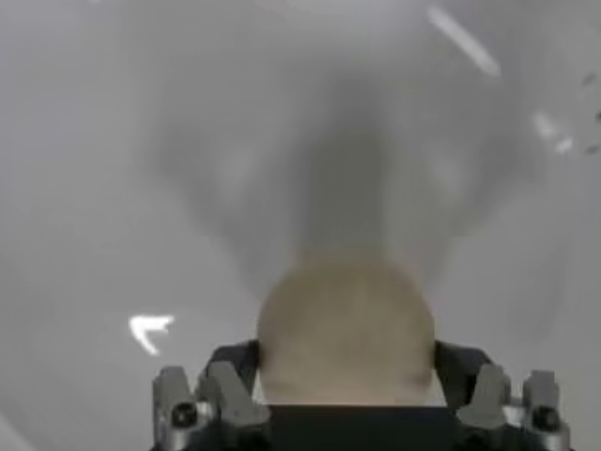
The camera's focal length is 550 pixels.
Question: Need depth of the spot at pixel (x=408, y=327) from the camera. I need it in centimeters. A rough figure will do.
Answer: 23 centimeters

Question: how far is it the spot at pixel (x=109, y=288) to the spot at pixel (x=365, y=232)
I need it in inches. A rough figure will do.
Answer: 5 inches

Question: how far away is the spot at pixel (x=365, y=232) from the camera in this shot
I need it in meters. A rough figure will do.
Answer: 0.29 meters

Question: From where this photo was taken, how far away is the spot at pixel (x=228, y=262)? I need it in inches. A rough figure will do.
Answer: 11 inches

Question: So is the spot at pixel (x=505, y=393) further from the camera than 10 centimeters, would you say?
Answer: Yes

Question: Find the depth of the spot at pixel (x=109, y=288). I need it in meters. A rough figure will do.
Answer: 0.28 meters

